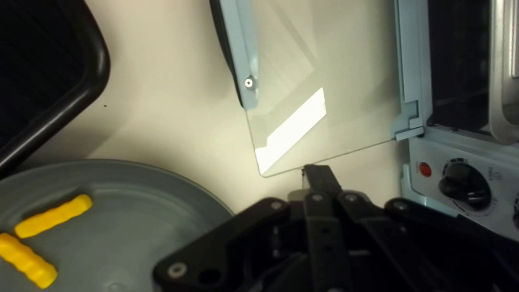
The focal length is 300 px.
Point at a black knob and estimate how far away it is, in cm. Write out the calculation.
Pixel: (465, 186)
Opposite edges: (444, 173), (491, 196)
Span in the image = √((491 - 444)² + (196 - 173)²) = 52 px
Physical span ≈ 3.6 cm
Distance = focal length · physical span / span in the image = 300 · 3.6 / 52 = 20.8 cm
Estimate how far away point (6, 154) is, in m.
0.20
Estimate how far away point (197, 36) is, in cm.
23.5
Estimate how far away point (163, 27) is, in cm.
22.8
